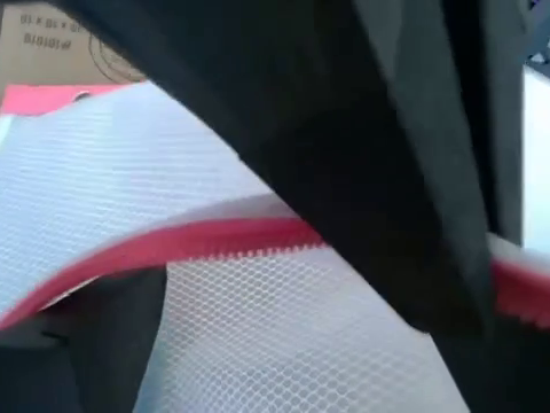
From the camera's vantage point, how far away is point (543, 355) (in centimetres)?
6.8

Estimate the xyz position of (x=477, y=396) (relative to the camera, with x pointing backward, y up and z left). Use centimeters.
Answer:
(-8.4, -4.2, -4.5)

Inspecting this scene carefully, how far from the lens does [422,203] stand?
0.152 ft

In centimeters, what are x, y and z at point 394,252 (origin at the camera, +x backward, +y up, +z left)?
(-5.3, -0.7, -1.7)

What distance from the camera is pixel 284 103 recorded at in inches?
1.57

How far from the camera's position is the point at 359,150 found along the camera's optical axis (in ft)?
0.140

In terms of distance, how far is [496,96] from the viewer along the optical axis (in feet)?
0.155

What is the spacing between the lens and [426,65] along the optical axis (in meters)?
0.039

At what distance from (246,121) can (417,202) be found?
0.023 m

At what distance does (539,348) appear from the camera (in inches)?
2.69

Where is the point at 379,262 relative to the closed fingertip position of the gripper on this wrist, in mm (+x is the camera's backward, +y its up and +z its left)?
(54, 11, -10)

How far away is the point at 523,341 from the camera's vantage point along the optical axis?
0.234ft

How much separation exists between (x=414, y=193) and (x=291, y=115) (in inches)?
0.70

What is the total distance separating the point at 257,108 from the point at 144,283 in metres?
0.063

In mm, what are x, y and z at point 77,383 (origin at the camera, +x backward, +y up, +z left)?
(-61, -30, 33)

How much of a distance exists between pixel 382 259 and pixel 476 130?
2.1 centimetres

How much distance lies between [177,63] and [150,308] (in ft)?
0.234

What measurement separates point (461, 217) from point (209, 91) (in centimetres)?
3.5

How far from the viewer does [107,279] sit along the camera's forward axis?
0.079 m

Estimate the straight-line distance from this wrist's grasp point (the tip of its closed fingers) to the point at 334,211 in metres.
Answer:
0.063
